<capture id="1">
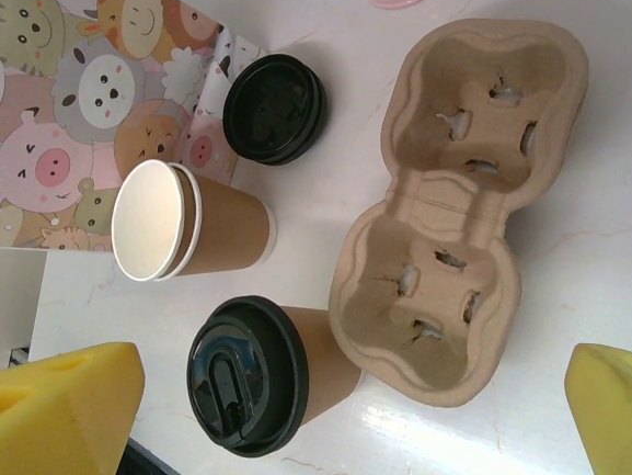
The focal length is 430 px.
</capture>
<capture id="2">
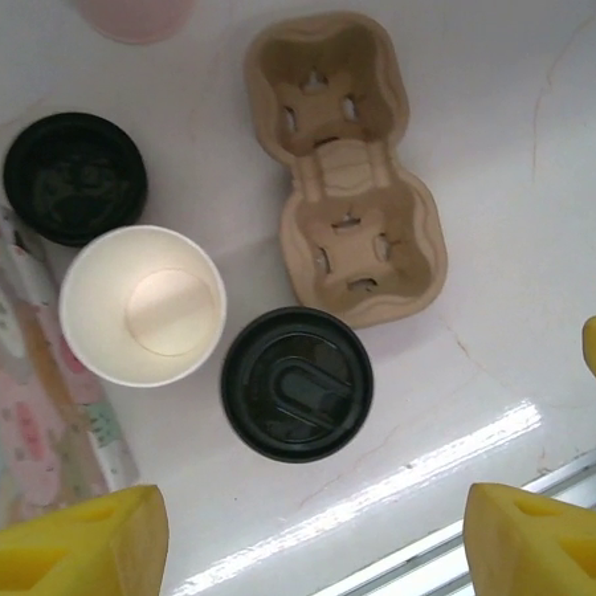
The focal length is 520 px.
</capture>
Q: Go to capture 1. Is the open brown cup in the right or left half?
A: left
